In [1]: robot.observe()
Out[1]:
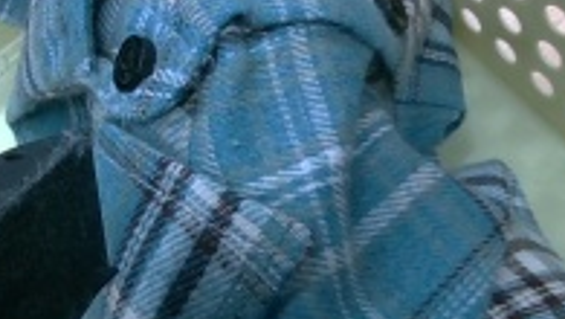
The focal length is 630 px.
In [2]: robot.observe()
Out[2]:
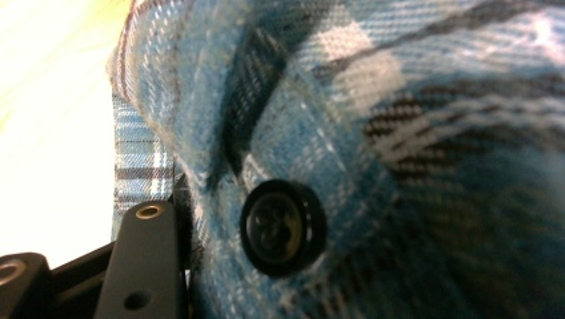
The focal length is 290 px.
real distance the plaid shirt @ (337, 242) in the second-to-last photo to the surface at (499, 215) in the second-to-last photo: 41 mm
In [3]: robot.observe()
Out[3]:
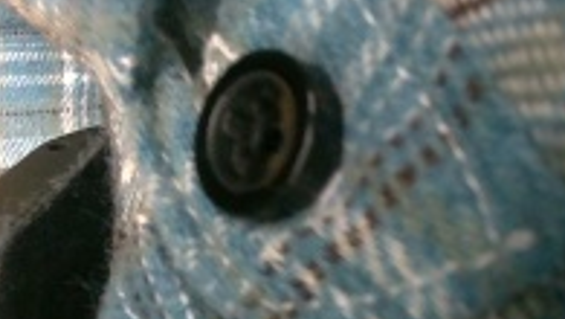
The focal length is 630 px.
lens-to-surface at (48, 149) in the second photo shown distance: 141 mm
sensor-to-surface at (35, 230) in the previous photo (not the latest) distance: 134 mm
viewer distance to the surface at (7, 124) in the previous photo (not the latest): 144 mm
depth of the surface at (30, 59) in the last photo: 146 mm
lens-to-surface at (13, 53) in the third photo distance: 149 mm
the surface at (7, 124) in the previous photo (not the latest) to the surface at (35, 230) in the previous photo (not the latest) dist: 57 mm
